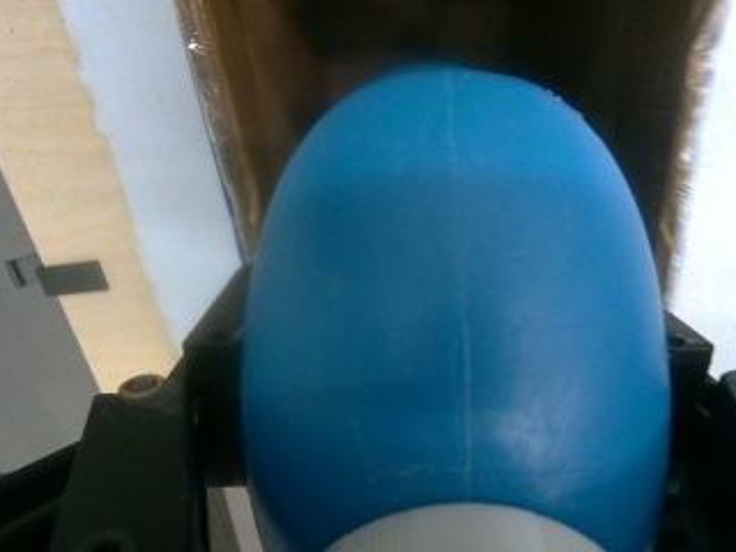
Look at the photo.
Checking the spot at (x=192, y=233) against the spot at (x=589, y=277), the one with less depth is the spot at (x=589, y=277).
Of the blue bottle seen at (x=454, y=334) and the spot at (x=155, y=221), the camera is farther from the spot at (x=155, y=221).
The estimated depth of the spot at (x=362, y=327) from the camera is 65 millimetres.
In this photo, of the spot at (x=221, y=277) and the spot at (x=532, y=316), the one closer to the camera is the spot at (x=532, y=316).
